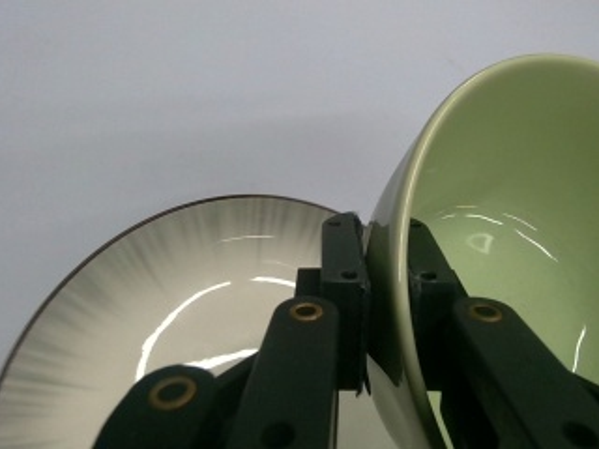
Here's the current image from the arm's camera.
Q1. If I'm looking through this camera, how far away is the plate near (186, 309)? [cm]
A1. 18.6 cm

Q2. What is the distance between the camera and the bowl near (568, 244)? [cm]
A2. 16.0 cm

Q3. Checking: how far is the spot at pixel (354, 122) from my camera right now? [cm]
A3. 27.4 cm

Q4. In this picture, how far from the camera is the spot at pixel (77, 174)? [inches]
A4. 8.3 in

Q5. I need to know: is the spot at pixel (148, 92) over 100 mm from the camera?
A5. yes

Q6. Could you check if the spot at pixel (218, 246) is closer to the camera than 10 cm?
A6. no

